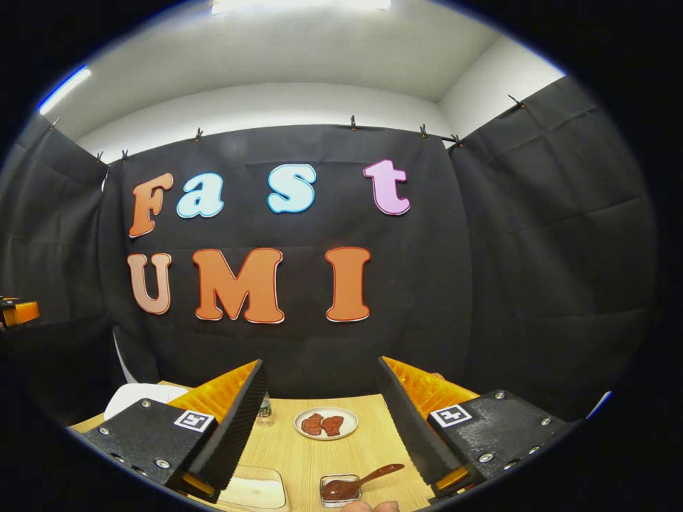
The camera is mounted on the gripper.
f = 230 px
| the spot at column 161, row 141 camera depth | 0.79 m |
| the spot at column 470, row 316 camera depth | 0.83 m |
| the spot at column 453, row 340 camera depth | 0.82 m |
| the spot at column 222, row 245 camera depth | 0.75 m |
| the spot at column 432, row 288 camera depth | 0.83 m |
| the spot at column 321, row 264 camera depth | 0.79 m |
